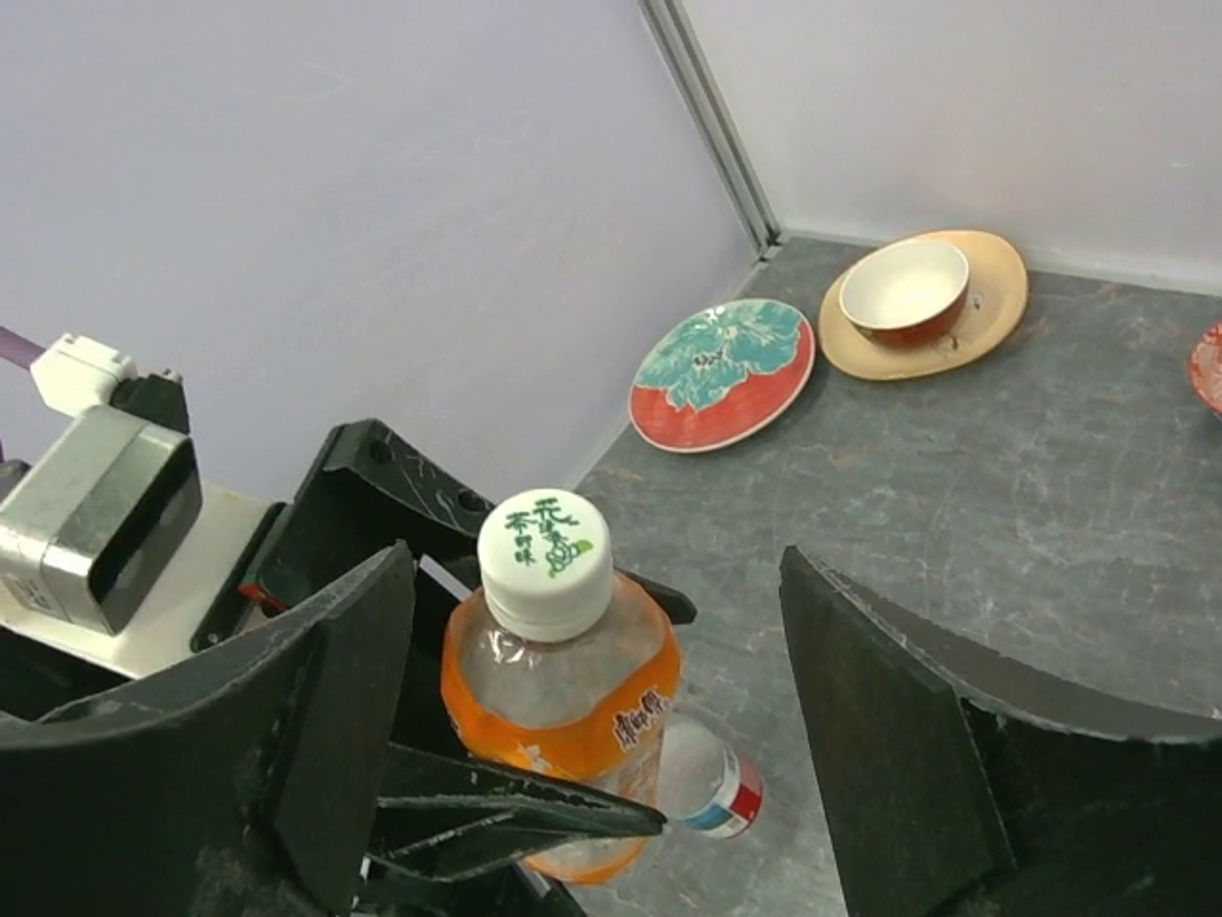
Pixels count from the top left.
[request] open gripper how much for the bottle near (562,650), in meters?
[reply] 0.066 meters.
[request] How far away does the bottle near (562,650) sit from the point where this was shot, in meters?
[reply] 0.183 meters.
